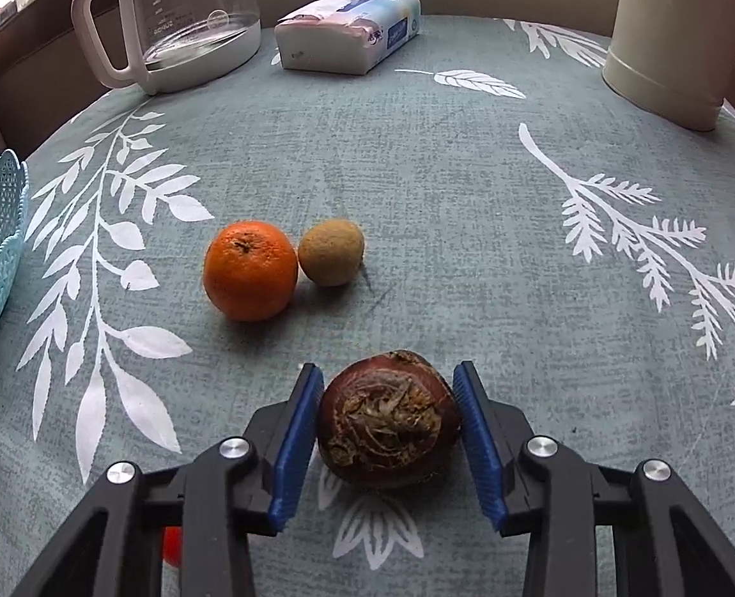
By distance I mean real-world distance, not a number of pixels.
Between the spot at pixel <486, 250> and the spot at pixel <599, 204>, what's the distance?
About 73 mm.
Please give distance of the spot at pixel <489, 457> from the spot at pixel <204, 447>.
About 101 mm.
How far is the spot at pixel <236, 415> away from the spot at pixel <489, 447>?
About 93 mm.
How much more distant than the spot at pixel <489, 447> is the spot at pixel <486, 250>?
About 86 mm.
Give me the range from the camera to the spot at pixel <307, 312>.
About 158 mm.
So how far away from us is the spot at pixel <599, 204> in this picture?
About 174 mm.
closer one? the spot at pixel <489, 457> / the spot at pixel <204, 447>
The spot at pixel <489, 457>.
